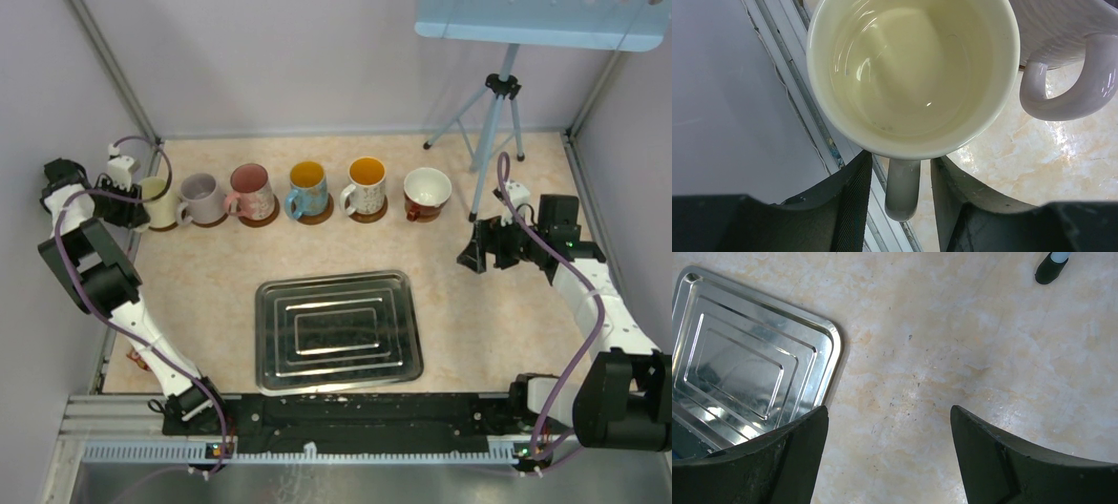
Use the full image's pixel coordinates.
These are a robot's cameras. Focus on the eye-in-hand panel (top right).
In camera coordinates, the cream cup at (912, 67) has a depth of 0.13 m.
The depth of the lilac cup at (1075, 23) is 0.11 m.
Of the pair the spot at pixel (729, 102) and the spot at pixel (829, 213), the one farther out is the spot at pixel (729, 102).
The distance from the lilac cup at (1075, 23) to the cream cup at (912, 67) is 0.08 m.
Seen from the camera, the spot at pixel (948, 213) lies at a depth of 0.09 m.
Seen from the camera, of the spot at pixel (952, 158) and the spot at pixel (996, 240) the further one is the spot at pixel (952, 158).
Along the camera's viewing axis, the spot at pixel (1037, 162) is 0.20 m out.
